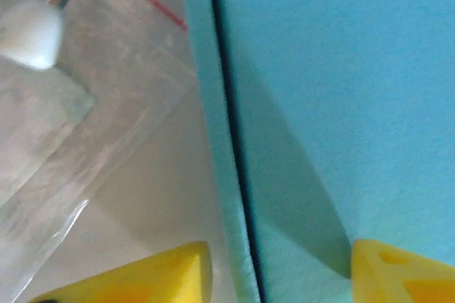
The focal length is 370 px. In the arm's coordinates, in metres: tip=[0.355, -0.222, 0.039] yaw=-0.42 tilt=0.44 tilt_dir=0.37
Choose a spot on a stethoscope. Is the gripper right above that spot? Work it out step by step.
Stethoscope: at (25, 35)
Going straight down, the gripper lands at: (275, 255)
Gap right in the picture ≈ -0.051 m
Gap up in the picture ≈ 0.056 m
Picture right, in the arm's axes = (cos(yaw), sin(yaw)) = (cos(-0.42), sin(-0.42)) = (0.913, -0.408)
Picture up, in the arm's axes = (-sin(yaw), cos(yaw)) = (0.408, 0.913)
Move = gap right × picture right + gap up × picture up = -0.051 × (0.913, -0.408) + 0.056 × (0.408, 0.913) = (-0.024, 0.072) m
New position = tip + move = (0.355, -0.222) + (-0.024, 0.072) = (0.331, -0.150) m
Distance to move = √((-0.024)² + 0.072²) = 0.076 m
Lined up (within 0.02 m)? 0.076 ≥ 0.02, so no
